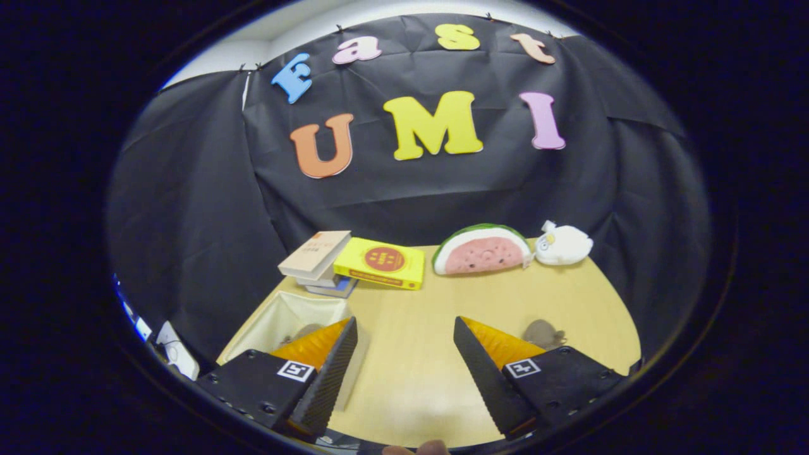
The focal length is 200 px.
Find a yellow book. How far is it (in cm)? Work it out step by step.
Position in the image: (380, 263)
Endpoints: (339, 254), (423, 271)
Size in pixels = sqrt((423 - 339)^2 + (271 - 254)^2) = 86 px
True size: about 26.2 cm
Depth = focal length * true size / size in pixels = 200 * 26.2 / 86 = 60.9 cm
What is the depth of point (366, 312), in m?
0.495
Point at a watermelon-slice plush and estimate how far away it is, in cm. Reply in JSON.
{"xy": [487, 247], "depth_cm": 54.6}
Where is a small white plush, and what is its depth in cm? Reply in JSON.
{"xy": [563, 244], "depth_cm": 48.2}
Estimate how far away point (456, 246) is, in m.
0.573
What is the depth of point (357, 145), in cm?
76.9
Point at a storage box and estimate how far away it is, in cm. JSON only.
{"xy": [293, 310], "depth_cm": 39.6}
